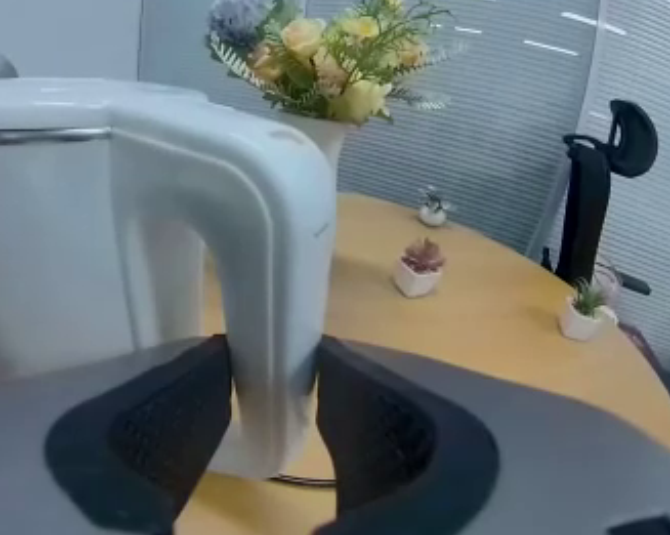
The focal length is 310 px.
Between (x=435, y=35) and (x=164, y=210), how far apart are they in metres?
1.172

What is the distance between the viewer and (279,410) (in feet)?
0.375

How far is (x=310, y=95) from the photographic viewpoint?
0.236m

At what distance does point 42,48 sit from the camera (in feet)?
2.884

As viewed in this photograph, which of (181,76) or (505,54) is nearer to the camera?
(505,54)

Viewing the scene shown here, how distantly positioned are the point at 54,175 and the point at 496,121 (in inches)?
46.97

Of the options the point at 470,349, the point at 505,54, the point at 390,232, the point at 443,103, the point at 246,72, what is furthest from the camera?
the point at 505,54

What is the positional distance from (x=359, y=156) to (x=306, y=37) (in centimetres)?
103.8

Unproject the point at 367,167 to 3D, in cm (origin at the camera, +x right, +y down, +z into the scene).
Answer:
(13.8, -39.0, 118.8)

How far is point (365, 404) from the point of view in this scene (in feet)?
0.305

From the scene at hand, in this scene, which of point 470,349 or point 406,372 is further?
point 470,349

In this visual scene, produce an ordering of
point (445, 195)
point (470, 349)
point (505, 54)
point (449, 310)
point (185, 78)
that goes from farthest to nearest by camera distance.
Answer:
point (185, 78) > point (445, 195) > point (505, 54) > point (449, 310) > point (470, 349)

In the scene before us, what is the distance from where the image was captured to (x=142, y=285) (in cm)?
10.0

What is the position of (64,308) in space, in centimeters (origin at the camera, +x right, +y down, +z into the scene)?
(-9.6, 2.1, 9.0)

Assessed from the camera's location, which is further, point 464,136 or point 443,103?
point 464,136

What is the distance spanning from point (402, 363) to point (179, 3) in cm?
183.6

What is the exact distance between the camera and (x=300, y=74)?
0.705 ft

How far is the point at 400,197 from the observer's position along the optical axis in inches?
47.53

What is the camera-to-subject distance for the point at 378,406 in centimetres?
8.8

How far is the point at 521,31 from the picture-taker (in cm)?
77.5

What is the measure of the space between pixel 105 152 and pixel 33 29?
1.916 metres

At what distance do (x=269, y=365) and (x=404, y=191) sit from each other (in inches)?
45.99

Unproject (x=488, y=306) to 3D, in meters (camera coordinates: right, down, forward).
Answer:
(0.244, 0.069, 0.495)
